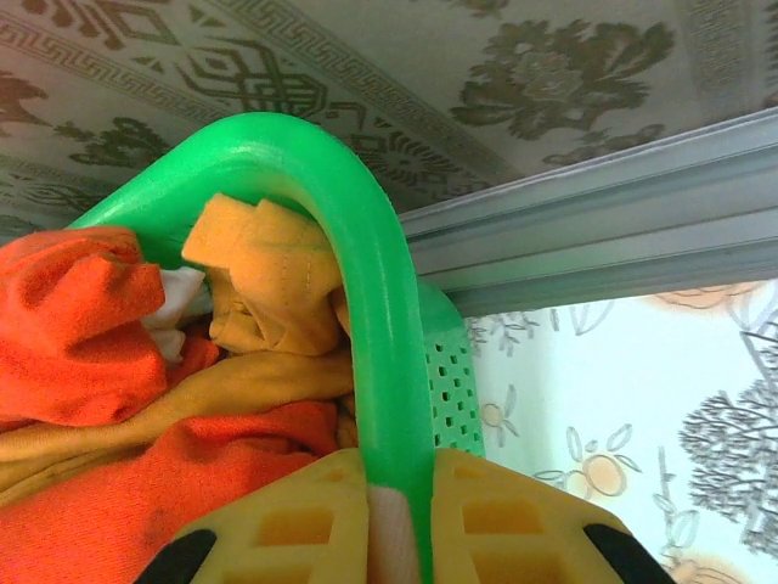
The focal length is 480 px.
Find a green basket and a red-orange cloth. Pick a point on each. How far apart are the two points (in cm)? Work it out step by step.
Green basket: pixel (417, 404), depth: about 8.4 cm
Red-orange cloth: pixel (82, 364), depth: about 12.6 cm
Offset across the image: about 8.8 cm
Depth offset = 12.6 - 8.4 = 4.2 cm
Total distance = sqrt(offset across the image^2 + depth offset^2) = sqrt(8.8^2 + 4.2^2) = 9.8 cm
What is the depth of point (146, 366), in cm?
13.2
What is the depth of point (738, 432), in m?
0.131
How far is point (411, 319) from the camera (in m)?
0.089
